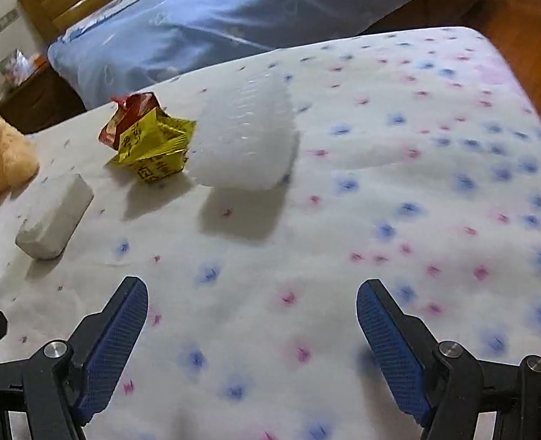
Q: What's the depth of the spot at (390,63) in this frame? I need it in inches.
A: About 9.6 inches from the camera.
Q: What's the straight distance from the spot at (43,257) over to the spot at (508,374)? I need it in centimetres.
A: Roughly 30.6 centimetres in a straight line.
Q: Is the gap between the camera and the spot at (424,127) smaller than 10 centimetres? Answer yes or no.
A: No
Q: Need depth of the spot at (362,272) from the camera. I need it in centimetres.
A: Looks like 14.9 centimetres.
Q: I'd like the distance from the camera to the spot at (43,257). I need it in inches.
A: It's about 9.3 inches away.
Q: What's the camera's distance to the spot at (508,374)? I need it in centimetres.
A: 6.5 centimetres.
